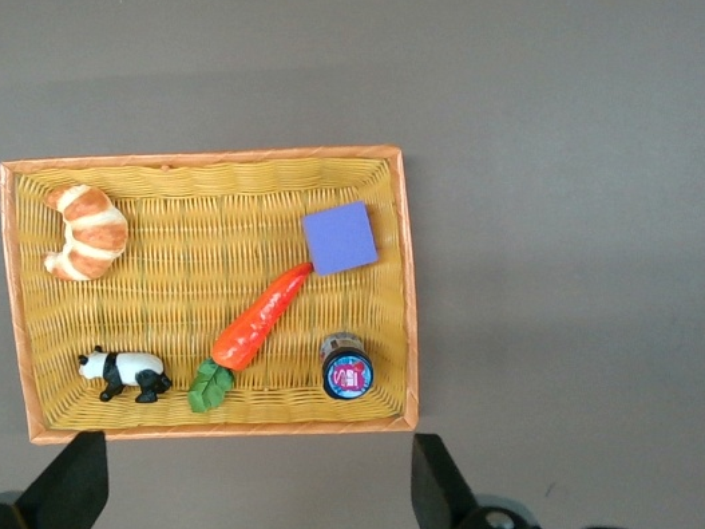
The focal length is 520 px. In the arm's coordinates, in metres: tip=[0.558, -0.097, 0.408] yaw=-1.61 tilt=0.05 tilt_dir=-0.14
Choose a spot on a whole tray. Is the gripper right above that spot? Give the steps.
Whole tray: at (208, 276)
Where the gripper would land: (281, 313)
Offset right in the picture ≈ -0.080 m
Offset up in the picture ≈ 0.039 m
Picture right, in the arm's axes = (cos(yaw), sin(yaw)) = (cos(-1.61), sin(-1.61)) = (-0.039, -0.999)
Picture up, in the arm's axes = (-sin(yaw), cos(yaw)) = (0.999, -0.039)
Move = offset right · picture right + offset up · picture up = -0.080 · (-0.039, -0.999) + 0.039 · (0.999, -0.039) = (0.042, 0.078) m
New position = tip + move = (0.558, -0.097) + (0.042, 0.078) = (0.600, -0.019) m
Length of the move = √(0.042² + 0.078²) = 0.089 m
Lined up (within 0.02 m)? 0.089 ≥ 0.02, so no
